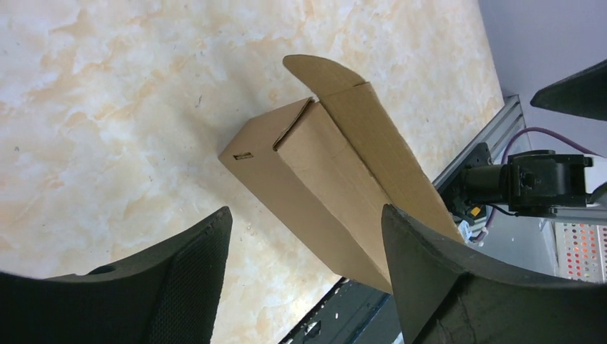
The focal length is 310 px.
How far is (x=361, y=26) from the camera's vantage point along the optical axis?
381 millimetres

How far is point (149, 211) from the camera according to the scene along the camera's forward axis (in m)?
0.231

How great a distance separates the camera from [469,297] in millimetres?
68

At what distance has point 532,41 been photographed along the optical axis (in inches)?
23.23

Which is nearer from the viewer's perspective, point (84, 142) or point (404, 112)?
point (84, 142)

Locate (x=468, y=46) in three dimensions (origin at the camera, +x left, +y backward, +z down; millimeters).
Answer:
(-286, -548, -225)

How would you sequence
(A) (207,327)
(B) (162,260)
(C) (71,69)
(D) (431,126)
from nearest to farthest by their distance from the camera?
(B) (162,260), (A) (207,327), (C) (71,69), (D) (431,126)

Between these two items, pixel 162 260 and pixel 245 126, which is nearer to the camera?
pixel 162 260

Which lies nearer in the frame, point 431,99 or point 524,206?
point 524,206

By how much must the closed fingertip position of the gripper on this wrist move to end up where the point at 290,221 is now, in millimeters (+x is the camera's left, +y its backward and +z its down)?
(17, -136, 26)

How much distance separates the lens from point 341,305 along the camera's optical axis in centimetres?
34.1

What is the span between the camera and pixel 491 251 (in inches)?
22.01

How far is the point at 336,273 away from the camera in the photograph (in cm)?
33.0

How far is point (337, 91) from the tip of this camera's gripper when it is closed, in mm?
81

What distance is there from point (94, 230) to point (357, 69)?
0.311 m

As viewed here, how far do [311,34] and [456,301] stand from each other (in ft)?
1.041

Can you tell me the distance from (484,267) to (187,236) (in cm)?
8.8

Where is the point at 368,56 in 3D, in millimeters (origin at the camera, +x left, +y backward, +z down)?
(-75, -386, -144)

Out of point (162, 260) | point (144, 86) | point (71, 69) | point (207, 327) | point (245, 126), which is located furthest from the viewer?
point (245, 126)

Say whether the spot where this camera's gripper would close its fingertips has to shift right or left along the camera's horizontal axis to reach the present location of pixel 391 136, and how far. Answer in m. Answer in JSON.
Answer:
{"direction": "right", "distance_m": 0.052}

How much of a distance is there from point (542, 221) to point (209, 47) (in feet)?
2.735

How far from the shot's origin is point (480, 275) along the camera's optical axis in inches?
2.66

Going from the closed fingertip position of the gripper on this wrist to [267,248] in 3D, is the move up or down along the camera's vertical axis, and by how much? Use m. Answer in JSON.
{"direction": "down", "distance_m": 0.052}

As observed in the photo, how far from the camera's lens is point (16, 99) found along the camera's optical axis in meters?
0.189

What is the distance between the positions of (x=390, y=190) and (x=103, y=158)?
20.8cm

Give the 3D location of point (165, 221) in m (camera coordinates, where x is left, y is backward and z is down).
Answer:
(0.110, -0.238, 0.038)

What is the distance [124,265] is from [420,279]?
0.083 metres
